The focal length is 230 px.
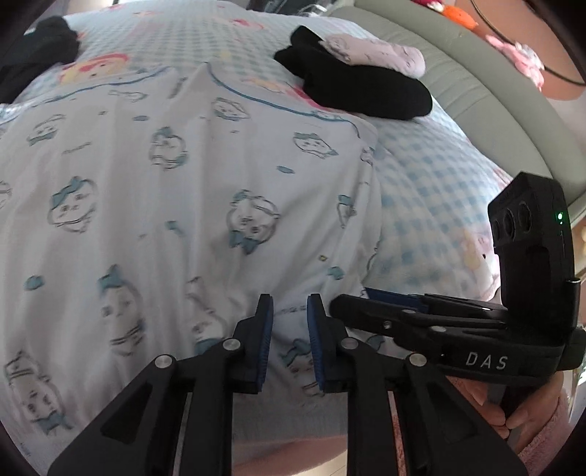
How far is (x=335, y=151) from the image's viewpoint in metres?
0.208

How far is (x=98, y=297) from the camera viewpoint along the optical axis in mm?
69

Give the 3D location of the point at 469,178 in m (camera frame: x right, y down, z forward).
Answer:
(0.306, -0.107, 0.276)

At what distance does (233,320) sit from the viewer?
97 mm

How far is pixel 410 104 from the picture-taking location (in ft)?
1.082

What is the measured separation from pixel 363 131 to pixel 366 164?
7.3cm

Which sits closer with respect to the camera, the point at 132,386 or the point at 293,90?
the point at 132,386

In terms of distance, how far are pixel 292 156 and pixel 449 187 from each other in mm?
263

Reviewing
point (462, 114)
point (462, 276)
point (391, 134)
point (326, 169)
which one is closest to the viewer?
point (326, 169)

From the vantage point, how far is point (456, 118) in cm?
50.6

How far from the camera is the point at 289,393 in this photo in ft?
0.309

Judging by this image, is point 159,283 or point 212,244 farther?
point 212,244

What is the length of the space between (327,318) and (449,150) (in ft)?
1.321

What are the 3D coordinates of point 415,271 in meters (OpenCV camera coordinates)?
(0.114, 0.026, 0.176)

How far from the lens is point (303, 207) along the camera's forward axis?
0.489 feet

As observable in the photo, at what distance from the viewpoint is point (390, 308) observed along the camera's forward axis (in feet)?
0.362

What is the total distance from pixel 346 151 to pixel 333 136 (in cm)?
2.4

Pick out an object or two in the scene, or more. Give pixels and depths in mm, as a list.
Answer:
- white garment (182, 201): 111 mm
- blue-checked blanket (421, 182): 273 mm
